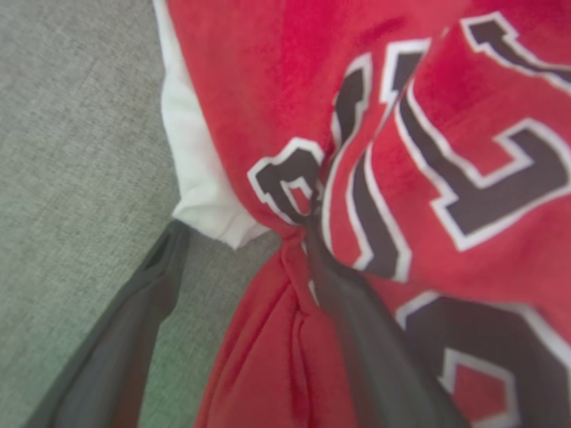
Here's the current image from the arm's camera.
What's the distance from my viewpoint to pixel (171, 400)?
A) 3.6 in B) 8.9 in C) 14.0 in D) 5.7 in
A
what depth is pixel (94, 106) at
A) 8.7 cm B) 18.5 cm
A
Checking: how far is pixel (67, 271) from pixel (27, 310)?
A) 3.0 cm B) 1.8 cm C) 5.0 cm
B
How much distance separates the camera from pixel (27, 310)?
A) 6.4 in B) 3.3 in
B
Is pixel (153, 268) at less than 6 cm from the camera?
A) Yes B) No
B
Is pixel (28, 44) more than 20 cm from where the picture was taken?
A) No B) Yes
A
